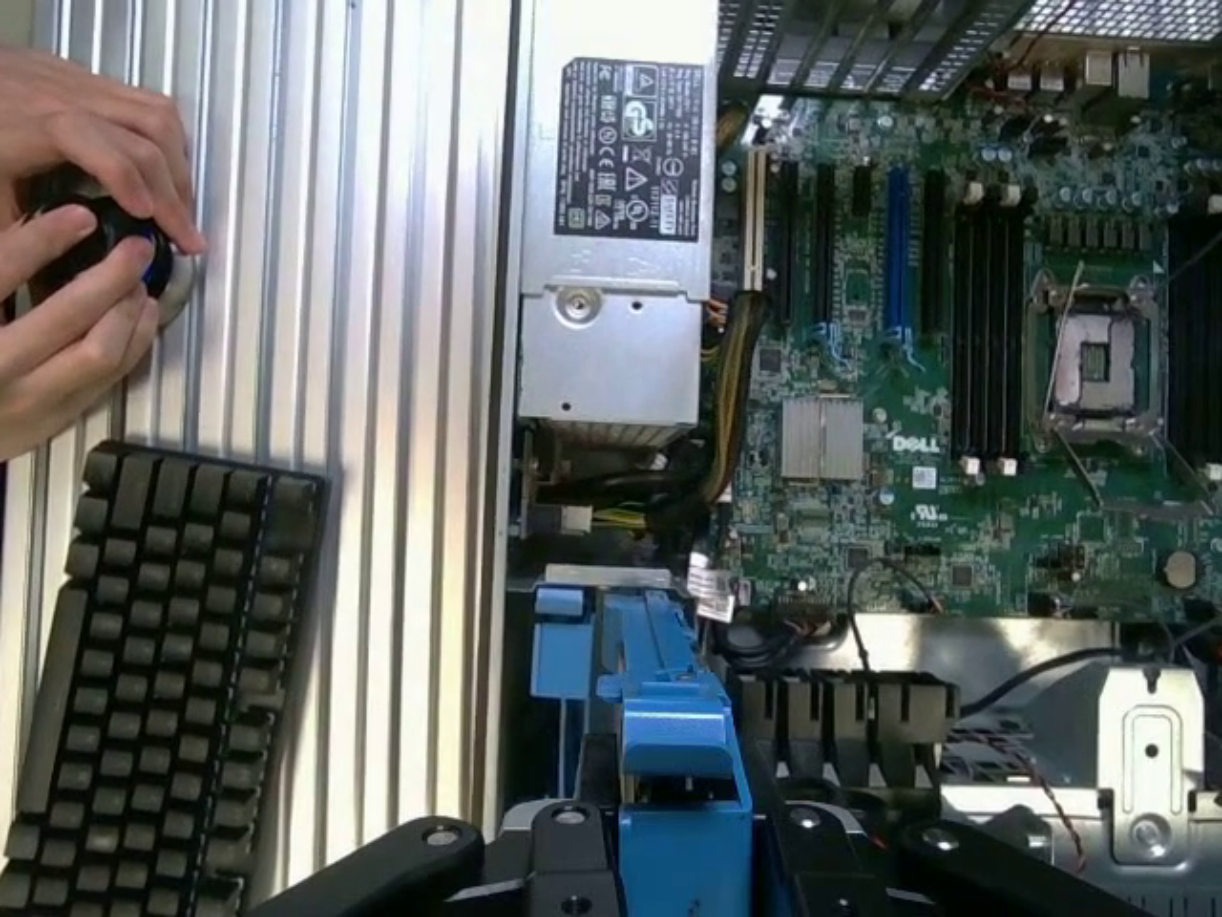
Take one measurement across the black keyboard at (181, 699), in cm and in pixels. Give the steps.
Actual span ≈ 11.5 cm
Edges: (45, 672), (277, 719)
Span in pixels = √((277 − 45)² + (719 − 672)²) = 237 px
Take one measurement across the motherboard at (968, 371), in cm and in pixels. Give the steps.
Actual span ≈ 28.4 cm
Edges: (968, 96), (968, 614)
Span in pixels = 614 − 96 = 518 px
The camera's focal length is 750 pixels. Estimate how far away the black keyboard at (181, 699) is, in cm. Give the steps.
Distance from the camera = focal length × actual span ÷ span in pixels = 750 × 11.5 ÷ 237 = 36.4 cm
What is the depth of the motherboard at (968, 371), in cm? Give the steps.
Distance from the camera = focal length × actual span ÷ span in pixels = 750 × 28.4 ÷ 518 = 41.1 cm
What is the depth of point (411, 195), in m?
0.424
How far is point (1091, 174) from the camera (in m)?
0.413
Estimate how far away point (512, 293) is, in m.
0.253
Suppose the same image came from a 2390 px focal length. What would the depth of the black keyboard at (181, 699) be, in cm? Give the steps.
Distance from the camera = focal length × actual span ÷ span in pixels = 2390 × 11.5 ÷ 237 = 116.0 cm
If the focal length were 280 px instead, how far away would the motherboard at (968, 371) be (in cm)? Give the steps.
Distance from the camera = focal length × actual span ÷ span in pixels = 280 × 28.4 ÷ 518 = 15.4 cm
